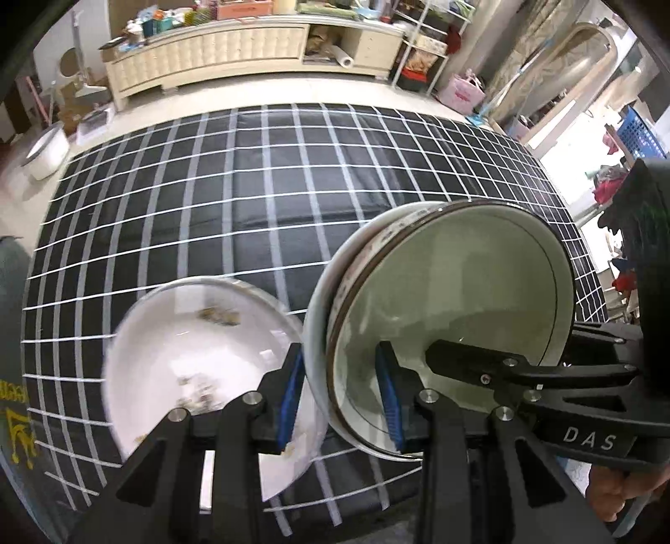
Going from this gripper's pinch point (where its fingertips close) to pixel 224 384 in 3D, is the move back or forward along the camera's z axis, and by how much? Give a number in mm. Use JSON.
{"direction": "forward", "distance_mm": 39}

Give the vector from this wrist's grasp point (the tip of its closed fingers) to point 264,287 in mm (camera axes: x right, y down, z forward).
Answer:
(-64, -28, 86)

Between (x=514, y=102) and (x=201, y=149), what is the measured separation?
90.32 inches

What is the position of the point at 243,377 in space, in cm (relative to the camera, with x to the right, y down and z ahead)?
(-7.2, 7.4, 17.6)

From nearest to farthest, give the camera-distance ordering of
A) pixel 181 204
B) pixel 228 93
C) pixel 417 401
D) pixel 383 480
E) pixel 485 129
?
pixel 417 401 → pixel 383 480 → pixel 181 204 → pixel 485 129 → pixel 228 93

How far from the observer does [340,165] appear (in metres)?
0.29

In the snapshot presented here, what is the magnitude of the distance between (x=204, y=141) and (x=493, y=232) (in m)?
0.34

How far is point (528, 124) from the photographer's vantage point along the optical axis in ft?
4.72

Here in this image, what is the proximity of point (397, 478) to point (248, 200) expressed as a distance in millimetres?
306

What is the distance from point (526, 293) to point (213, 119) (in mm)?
413

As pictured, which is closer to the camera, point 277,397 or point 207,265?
point 277,397

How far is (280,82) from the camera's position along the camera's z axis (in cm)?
108.9

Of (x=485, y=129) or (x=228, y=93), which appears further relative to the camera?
(x=228, y=93)

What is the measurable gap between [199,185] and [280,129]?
0.14 meters

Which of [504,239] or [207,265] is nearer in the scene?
[504,239]

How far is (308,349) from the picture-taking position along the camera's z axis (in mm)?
95

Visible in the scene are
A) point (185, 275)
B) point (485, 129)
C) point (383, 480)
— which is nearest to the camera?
point (383, 480)

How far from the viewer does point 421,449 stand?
0.06 m

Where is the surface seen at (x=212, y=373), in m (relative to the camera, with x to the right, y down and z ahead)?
(-0.095, 0.071, 0.169)

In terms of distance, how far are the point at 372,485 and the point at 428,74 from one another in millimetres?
2031

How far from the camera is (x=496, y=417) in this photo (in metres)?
0.06

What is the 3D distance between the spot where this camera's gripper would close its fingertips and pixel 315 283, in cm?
10.4

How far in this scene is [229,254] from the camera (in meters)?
0.22

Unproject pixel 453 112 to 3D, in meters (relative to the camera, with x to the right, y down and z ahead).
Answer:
(0.815, -1.188, 1.395)

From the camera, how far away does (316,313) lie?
0.311 ft

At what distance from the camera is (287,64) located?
41.56 inches

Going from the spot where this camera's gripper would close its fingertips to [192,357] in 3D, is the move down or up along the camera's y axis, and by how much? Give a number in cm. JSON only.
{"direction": "down", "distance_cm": 2.3}
